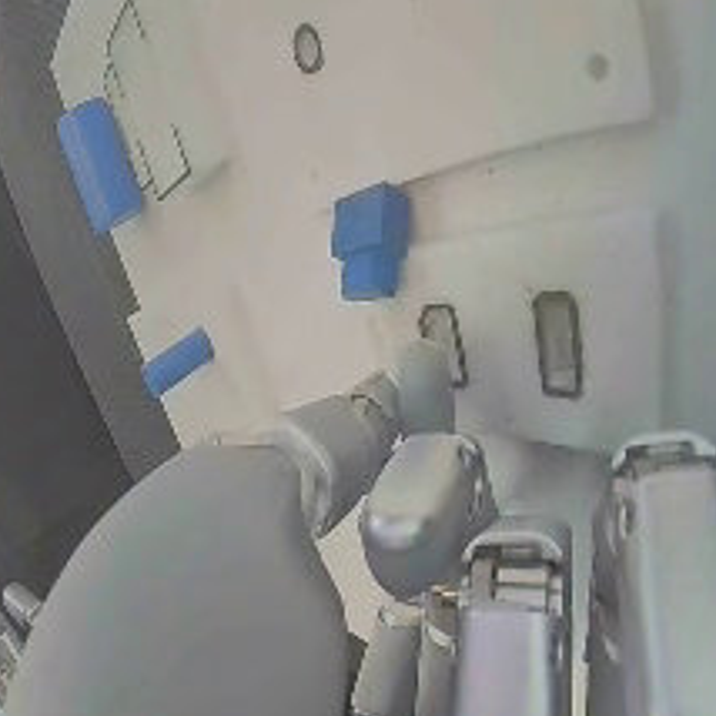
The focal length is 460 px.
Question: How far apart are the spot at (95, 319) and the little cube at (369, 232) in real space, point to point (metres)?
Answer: 0.420

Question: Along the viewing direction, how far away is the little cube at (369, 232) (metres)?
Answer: 0.133

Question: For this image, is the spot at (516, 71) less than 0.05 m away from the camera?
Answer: No

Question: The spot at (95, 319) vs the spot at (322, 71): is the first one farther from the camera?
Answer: Yes

